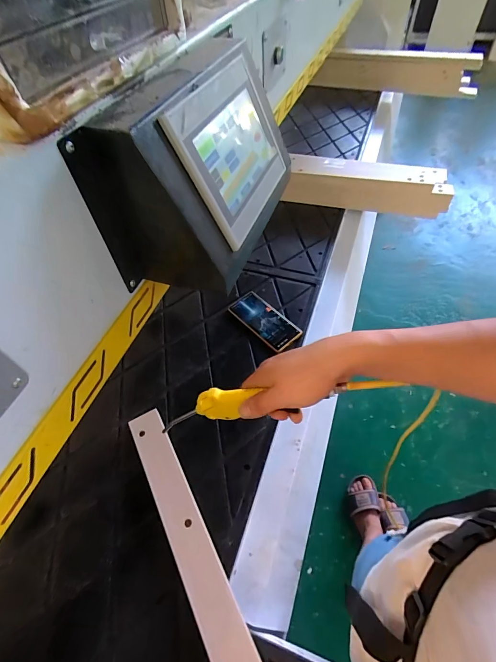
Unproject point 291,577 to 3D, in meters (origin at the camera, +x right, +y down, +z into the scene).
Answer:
(0.073, 0.412, 0.549)

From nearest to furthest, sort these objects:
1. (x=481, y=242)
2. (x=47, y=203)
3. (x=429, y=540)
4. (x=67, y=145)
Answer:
1. (x=67, y=145)
2. (x=47, y=203)
3. (x=429, y=540)
4. (x=481, y=242)

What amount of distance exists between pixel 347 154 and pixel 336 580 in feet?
4.843

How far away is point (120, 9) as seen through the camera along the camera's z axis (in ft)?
0.991

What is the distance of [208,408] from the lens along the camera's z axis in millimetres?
404

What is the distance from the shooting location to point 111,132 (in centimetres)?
27.4

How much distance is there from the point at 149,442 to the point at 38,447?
25.3cm

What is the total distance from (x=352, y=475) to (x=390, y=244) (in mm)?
1439

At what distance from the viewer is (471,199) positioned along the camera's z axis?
2.334m

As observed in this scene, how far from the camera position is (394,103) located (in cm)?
154.3

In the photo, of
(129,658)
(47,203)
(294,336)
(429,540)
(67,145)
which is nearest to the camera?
(67,145)

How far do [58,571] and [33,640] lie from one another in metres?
0.073

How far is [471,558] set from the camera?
0.959 ft

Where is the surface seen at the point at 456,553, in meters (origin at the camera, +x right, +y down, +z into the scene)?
(0.193, 0.206, 0.304)

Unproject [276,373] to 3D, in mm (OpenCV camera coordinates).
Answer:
(30, 45, 349)

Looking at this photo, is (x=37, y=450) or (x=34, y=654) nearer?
(x=37, y=450)

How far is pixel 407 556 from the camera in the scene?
14.08 inches

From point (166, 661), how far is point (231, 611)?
96 mm

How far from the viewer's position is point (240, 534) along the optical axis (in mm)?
500

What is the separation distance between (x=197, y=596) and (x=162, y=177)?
511mm

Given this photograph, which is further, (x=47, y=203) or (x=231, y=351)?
(x=231, y=351)

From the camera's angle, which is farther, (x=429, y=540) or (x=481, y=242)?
(x=481, y=242)

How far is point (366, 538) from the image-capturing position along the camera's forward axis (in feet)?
3.693
